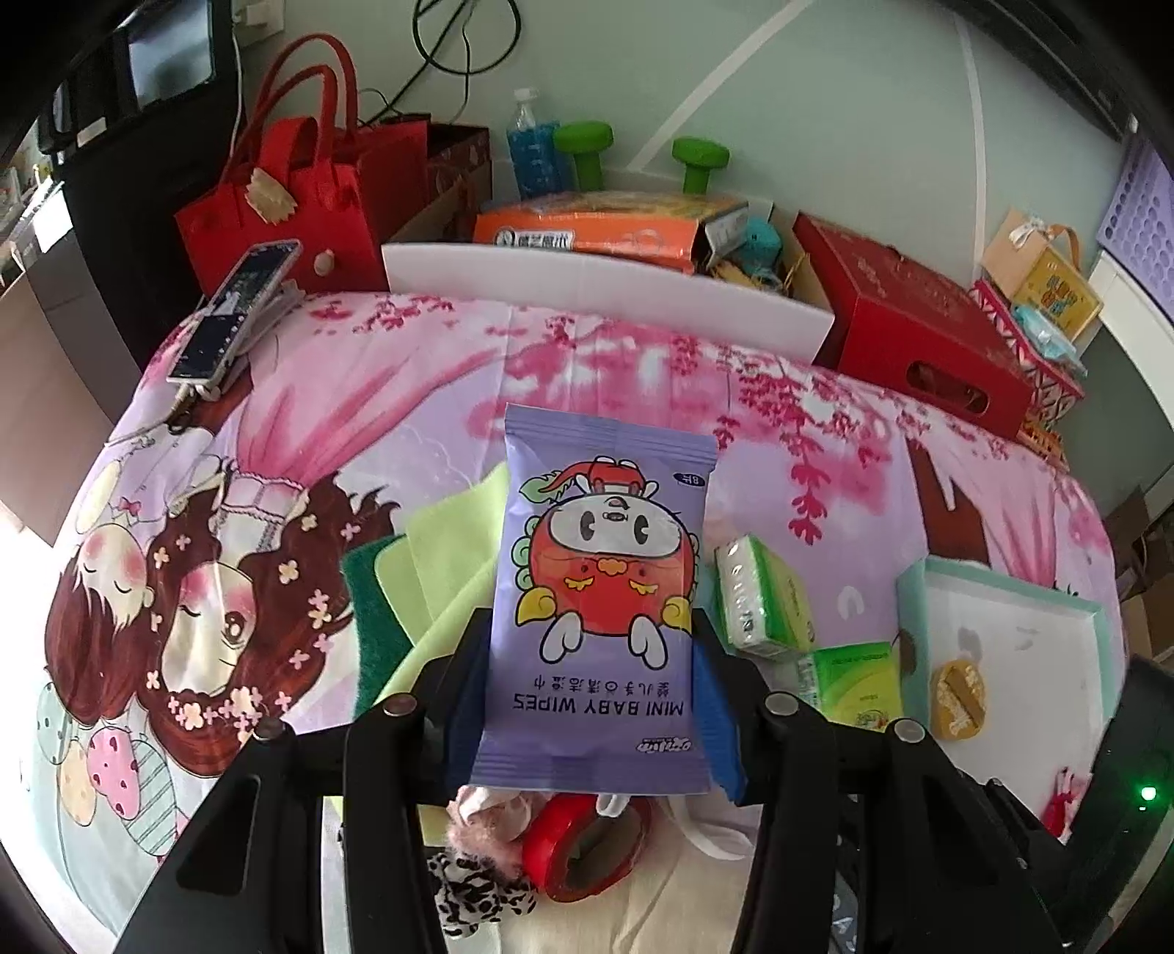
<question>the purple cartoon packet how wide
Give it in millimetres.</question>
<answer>47 mm</answer>
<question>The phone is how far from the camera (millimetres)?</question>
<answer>293 mm</answer>
